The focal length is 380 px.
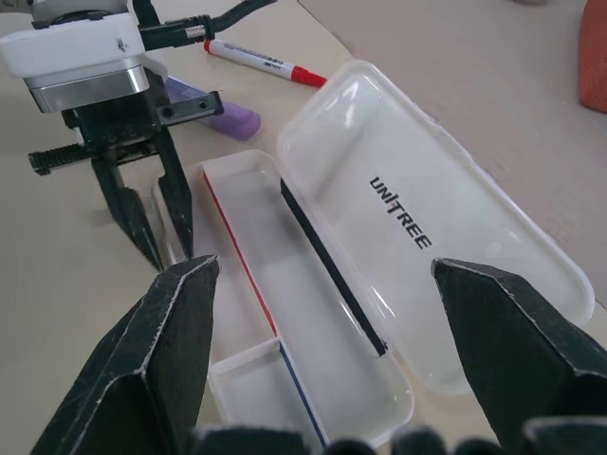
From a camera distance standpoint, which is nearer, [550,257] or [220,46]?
[550,257]

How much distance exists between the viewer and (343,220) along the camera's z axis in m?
0.24

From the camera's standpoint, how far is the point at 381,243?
216 mm

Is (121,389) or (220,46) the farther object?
(220,46)

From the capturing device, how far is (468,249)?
186 mm

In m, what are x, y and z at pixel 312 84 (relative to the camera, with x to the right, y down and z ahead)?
(0.011, -0.132, 0.348)

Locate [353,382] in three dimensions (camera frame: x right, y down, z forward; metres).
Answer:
(0.027, 0.079, 0.192)

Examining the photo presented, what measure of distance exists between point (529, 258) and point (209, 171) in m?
0.20

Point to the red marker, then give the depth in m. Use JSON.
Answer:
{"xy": [257, 62], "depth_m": 0.353}

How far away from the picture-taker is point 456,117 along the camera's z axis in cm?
33.8

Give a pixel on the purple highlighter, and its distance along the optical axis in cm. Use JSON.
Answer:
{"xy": [237, 121], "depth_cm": 29.9}

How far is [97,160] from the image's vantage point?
19.7 cm

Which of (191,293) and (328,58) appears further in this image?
(328,58)

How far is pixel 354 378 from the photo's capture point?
193mm

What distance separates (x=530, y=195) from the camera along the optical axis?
0.29 m

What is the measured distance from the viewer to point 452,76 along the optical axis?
0.38 meters

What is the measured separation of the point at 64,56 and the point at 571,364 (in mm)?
169

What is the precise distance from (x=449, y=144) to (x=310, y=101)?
106 millimetres

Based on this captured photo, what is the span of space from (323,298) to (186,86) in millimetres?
215
